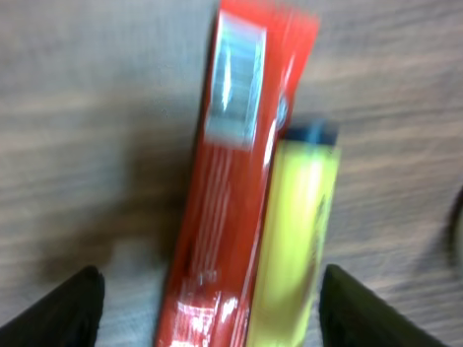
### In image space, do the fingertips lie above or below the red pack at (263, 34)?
below

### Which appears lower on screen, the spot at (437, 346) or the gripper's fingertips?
the spot at (437, 346)

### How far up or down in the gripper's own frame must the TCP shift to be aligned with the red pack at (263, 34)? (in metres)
up 0.07 m

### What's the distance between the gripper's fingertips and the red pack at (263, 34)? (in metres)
0.08 m

